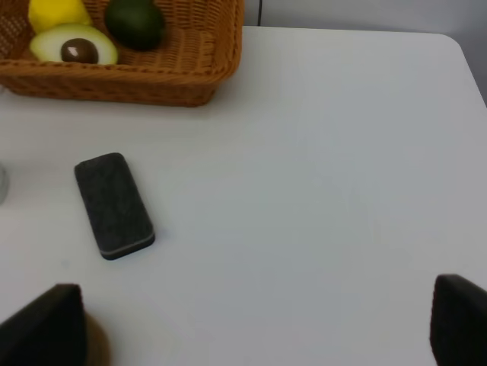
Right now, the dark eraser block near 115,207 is 328 millimetres from the gripper tips.
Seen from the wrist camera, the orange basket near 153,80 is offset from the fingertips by 93 millimetres to the left.
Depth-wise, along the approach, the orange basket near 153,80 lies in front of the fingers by 375 millimetres.
